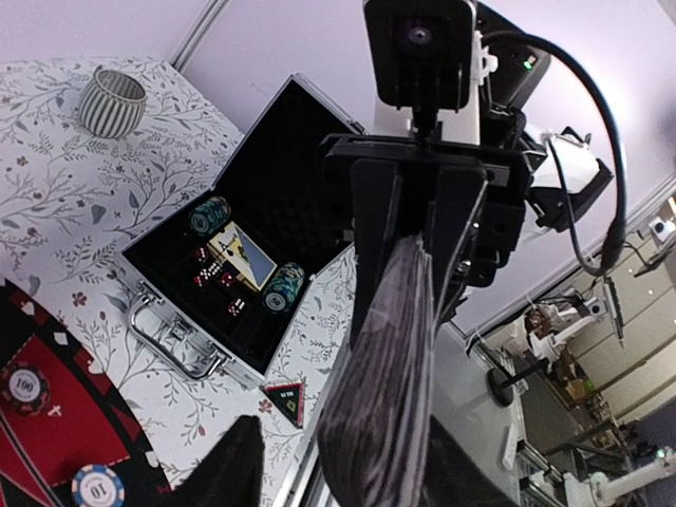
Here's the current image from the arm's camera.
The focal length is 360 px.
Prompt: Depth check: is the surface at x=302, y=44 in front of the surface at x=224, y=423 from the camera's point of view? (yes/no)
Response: No

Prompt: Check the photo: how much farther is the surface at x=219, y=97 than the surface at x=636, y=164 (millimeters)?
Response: 206 millimetres

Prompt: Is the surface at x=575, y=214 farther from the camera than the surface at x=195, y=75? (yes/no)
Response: No

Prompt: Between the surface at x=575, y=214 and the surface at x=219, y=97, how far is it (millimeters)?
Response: 787 millimetres

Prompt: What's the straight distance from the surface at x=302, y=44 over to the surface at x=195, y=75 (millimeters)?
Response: 293 millimetres

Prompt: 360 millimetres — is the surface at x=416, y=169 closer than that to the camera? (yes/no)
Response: Yes

